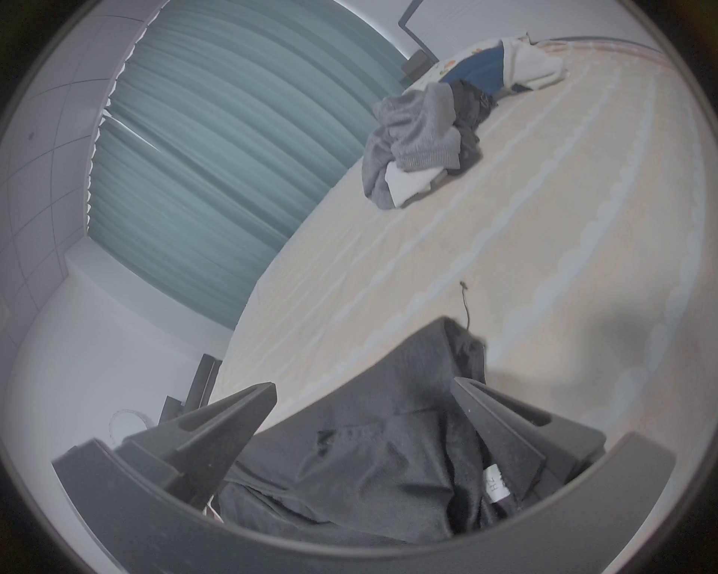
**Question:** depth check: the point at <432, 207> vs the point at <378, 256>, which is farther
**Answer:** the point at <378, 256>

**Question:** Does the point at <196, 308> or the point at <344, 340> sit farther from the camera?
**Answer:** the point at <196, 308>

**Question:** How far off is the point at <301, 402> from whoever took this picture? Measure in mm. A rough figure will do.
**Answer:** ~228 millimetres

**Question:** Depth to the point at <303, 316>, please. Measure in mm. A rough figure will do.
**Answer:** ~367 millimetres

